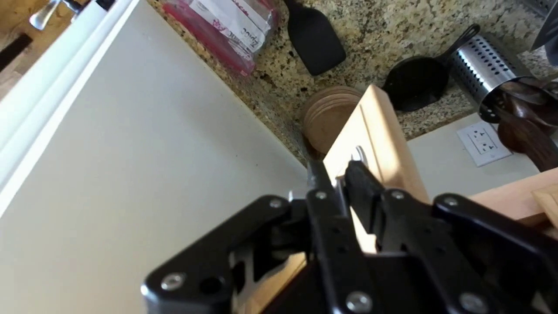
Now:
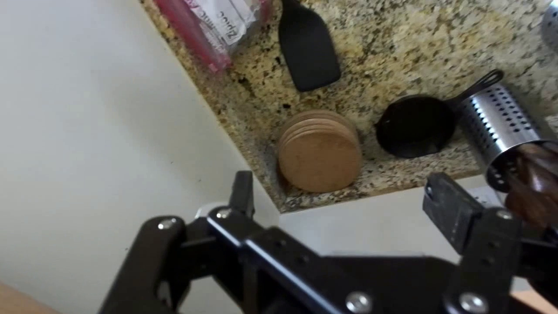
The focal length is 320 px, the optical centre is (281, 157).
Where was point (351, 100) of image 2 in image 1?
[357, 72]
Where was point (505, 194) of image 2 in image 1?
[497, 124]
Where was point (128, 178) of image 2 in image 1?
[215, 173]
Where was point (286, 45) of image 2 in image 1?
[296, 40]
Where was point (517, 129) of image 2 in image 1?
[497, 71]
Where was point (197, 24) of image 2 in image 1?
[226, 42]
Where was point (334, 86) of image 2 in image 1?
[341, 65]
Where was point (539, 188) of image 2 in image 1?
[521, 114]
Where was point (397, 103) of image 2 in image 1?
[396, 68]
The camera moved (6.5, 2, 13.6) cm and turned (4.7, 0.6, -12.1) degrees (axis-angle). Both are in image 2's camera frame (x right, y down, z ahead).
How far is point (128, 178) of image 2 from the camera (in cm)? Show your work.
In image 1: (215, 173)
Lens distortion: small
With the camera's turn undone = (215, 173) rotated by (-4.7, -0.6, 12.1) degrees = (206, 185)
Parallax in x = 206 − 128 = 78 px
Pixels from centre = 206 − 281 = -75 px
Depth = (focal length × move right − pixels from centre × move ahead) / parallax = (320 × 6.5 − (-75) × 13.6) / 78 = (2080 − (-1020)) / 78 = 3100 / 78 = 39.7 cm
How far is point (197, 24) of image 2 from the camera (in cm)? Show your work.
In image 1: (226, 42)
Lens distortion: small
With the camera's turn undone = (226, 42) rotated by (-4.7, -0.6, 12.1) degrees = (246, 62)
Parallax in x = 246 − 197 = 49 px
Pixels from centre = 246 − 281 = -35 px
Depth = (focal length × move right − pixels from centre × move ahead) / parallax = (320 × 6.5 − (-35) × 13.6) / 49 = (2080 − (-476)) / 49 = 2556 / 49 = 52.2 cm
